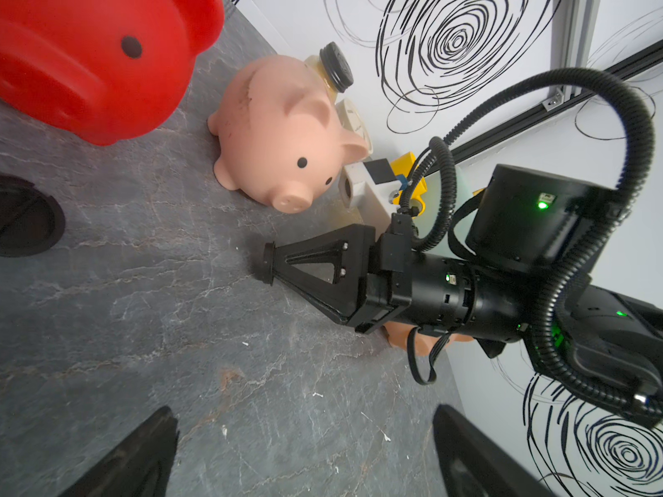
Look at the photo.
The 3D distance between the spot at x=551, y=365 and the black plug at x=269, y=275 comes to 8.1 in.
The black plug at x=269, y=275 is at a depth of 9.2 in.
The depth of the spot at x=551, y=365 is 7.8 in.
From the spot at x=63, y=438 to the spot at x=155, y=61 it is 6.0 in.
